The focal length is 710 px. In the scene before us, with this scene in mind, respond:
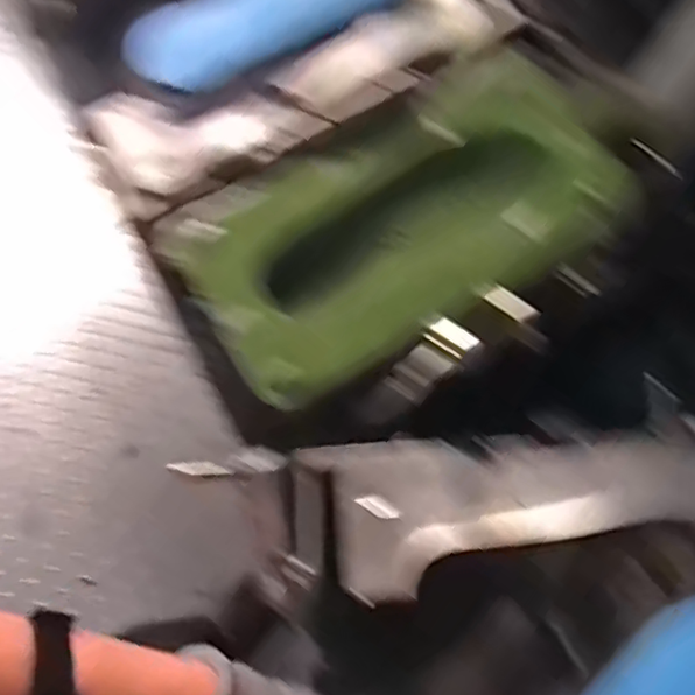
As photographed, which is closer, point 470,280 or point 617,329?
point 470,280

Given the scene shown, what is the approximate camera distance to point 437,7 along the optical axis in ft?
1.999

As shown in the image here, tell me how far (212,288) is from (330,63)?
0.208 meters

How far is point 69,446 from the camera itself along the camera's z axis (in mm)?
1359

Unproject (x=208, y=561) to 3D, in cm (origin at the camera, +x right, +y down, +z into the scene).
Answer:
(-26.9, 41.3, 137.3)

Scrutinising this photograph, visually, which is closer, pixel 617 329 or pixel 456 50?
pixel 456 50

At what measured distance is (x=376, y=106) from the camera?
58.6cm

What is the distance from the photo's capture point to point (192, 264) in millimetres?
579

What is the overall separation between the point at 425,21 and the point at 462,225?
0.590 ft

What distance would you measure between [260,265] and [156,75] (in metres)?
0.177

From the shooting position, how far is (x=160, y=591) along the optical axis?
4.472ft

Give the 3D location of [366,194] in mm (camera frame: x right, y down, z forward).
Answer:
(16, -124, 576)

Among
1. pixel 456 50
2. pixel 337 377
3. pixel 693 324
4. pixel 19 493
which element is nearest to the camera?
pixel 337 377

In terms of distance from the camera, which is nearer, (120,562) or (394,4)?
(394,4)

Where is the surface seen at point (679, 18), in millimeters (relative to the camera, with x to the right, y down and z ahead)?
(487, -484, 1045)

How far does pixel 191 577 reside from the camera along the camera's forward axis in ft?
4.484

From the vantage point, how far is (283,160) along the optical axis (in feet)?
1.846

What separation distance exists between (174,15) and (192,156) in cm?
11.2

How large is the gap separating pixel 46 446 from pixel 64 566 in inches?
9.23

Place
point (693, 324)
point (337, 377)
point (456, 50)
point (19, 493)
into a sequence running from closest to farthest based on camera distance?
1. point (337, 377)
2. point (456, 50)
3. point (693, 324)
4. point (19, 493)

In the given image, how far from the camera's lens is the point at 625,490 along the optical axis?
504 mm

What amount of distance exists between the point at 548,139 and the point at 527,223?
0.237 ft

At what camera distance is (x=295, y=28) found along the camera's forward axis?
0.585 meters
